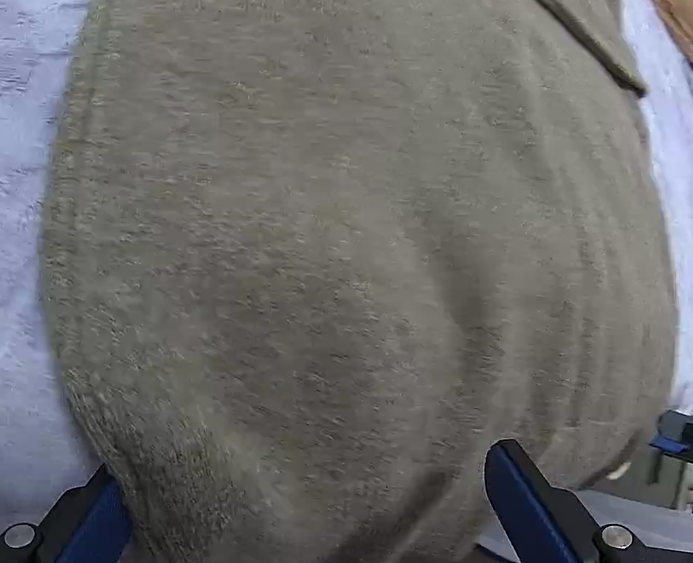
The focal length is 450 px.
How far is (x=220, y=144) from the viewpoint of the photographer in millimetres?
116

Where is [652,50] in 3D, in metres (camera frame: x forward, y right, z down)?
(0.442, 0.425, -0.326)

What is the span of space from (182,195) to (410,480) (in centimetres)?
11.7

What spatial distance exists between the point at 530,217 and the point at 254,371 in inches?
5.26

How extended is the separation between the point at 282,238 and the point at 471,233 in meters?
0.075

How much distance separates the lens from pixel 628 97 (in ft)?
1.028

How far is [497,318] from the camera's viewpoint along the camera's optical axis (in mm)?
158

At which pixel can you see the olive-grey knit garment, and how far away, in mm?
(353, 203), 134 mm

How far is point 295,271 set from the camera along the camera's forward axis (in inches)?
4.65

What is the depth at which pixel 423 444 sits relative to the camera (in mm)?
143

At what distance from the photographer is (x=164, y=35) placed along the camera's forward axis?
0.108 meters

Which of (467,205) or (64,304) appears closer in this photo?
(64,304)

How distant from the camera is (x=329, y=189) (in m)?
0.131

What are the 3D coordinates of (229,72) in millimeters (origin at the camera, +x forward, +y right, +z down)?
(118, -34, -63)

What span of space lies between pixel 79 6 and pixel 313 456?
15.7 cm

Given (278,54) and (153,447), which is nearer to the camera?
(153,447)

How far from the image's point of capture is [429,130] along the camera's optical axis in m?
0.156

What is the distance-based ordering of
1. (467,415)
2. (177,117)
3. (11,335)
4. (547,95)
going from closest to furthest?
1. (11,335)
2. (177,117)
3. (467,415)
4. (547,95)
